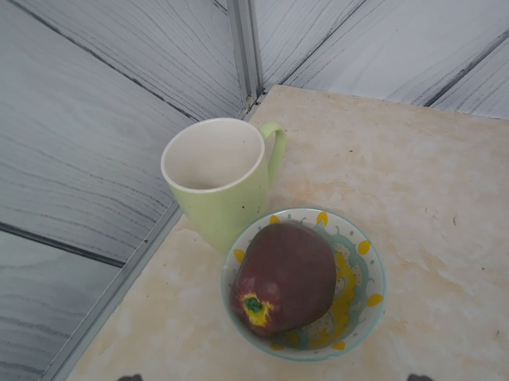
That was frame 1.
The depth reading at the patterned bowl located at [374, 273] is 19.8 centimeters.
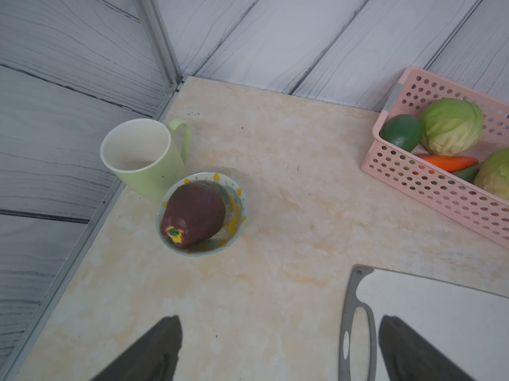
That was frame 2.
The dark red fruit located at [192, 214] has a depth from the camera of 25.7 centimeters.
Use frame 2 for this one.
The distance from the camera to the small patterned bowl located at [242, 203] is 29.8 centimeters.
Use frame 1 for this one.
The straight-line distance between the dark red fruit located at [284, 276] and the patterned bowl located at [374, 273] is 7.0 centimeters.
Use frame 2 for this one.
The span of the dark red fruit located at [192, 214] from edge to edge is 7.5 centimeters.
